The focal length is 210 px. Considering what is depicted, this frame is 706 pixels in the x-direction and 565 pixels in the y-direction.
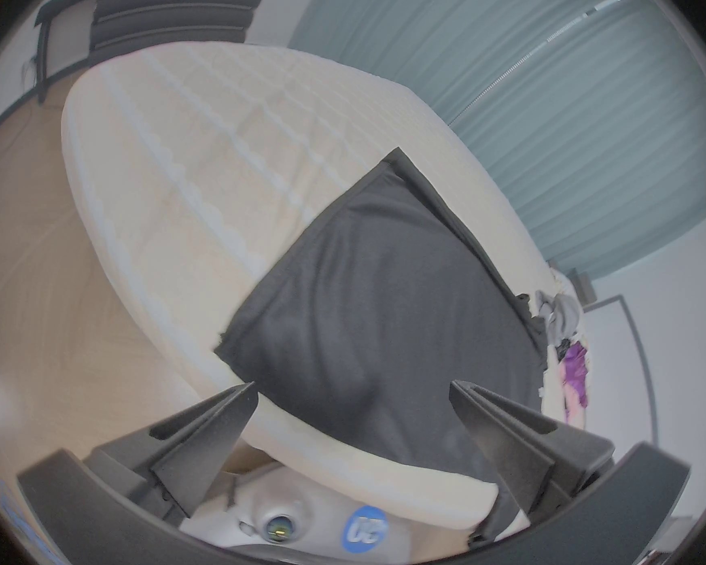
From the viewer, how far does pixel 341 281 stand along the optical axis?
18.1cm

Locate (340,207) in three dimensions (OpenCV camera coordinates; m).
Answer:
(-0.014, -0.080, 0.216)

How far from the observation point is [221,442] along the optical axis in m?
0.06

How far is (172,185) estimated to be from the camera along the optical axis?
0.13m

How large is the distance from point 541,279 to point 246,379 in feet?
3.60

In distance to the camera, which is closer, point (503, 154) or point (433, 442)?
point (433, 442)

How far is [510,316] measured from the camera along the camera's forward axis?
0.35m

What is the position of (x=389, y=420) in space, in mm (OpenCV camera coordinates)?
(30, 113, 151)

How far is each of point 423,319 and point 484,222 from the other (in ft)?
1.42

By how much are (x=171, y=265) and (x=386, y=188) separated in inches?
10.44

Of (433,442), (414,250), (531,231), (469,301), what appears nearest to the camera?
(433,442)

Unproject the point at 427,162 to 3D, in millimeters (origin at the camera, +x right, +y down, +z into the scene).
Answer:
(172, -276, 427)

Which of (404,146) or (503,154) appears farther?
(503,154)

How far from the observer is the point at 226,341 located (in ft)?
0.40

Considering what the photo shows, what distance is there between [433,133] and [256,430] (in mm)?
883

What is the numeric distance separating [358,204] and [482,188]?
0.70m

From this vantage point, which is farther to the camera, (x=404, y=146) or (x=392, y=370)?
(x=404, y=146)

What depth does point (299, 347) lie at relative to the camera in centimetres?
14.0

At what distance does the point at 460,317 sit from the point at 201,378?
282mm

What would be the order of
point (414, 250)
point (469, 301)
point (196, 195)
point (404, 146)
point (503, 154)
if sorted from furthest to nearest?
point (503, 154)
point (404, 146)
point (469, 301)
point (414, 250)
point (196, 195)

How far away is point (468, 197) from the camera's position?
492 millimetres

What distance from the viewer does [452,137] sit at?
84.1cm

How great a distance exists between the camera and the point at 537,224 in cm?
121.1
